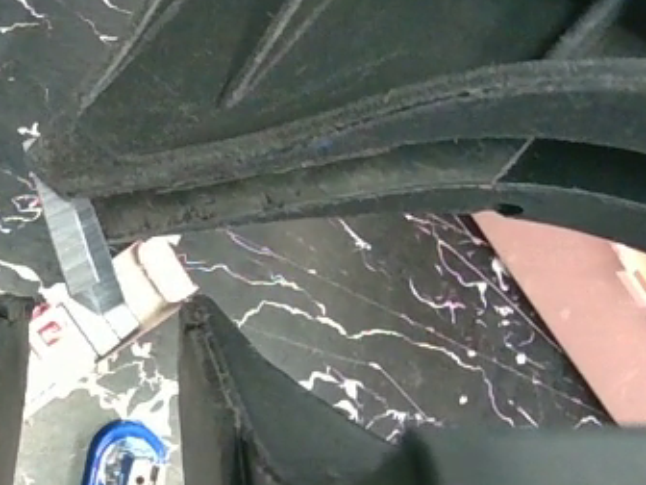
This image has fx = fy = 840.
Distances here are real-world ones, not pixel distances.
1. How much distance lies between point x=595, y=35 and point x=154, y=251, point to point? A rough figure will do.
30 centimetres.
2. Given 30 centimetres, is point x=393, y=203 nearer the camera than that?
Yes.
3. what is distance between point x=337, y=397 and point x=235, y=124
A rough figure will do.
34 centimetres.
